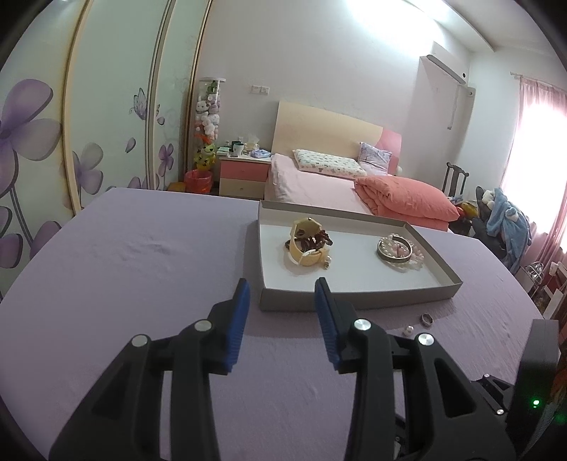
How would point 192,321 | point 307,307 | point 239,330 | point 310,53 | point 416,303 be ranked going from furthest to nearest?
point 310,53 → point 416,303 → point 307,307 → point 192,321 → point 239,330

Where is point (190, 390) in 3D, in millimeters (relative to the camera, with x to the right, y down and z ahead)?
(-26, 45, 45)

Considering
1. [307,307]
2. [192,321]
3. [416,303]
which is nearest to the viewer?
[192,321]

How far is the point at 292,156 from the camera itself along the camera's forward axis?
6.940 ft

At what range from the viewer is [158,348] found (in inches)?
2.55

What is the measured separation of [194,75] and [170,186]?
1145 millimetres

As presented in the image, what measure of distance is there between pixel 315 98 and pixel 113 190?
2110mm

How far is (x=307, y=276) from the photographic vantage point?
27.9cm

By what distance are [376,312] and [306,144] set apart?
2.10 meters

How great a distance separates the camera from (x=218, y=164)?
6.528 ft

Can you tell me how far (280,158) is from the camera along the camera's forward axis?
2.00m

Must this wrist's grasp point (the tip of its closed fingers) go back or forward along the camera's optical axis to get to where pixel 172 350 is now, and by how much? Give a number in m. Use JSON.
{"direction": "back", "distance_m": 0.065}

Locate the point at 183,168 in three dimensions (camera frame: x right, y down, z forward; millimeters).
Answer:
(-1020, -644, 2012)

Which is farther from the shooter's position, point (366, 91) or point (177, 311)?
point (366, 91)

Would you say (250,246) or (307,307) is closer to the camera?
(307,307)

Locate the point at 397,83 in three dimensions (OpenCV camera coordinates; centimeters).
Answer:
(132.5, -171.6, 182.1)

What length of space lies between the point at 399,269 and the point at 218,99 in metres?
2.03

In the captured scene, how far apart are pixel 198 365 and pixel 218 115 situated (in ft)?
7.50

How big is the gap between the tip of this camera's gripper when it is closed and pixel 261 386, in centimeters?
9.8

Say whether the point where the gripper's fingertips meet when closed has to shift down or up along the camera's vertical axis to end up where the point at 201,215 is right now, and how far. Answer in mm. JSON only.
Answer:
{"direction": "up", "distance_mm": 64}

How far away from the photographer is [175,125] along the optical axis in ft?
5.16

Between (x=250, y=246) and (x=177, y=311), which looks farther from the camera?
(x=250, y=246)

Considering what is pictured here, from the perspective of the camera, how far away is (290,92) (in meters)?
1.86

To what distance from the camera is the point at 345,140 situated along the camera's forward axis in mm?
2104

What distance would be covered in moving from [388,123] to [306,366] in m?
2.65

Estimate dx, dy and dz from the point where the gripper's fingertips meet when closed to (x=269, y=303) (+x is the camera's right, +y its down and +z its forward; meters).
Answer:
(-0.013, 0.039, 0.083)

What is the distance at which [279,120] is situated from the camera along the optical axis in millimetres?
1948
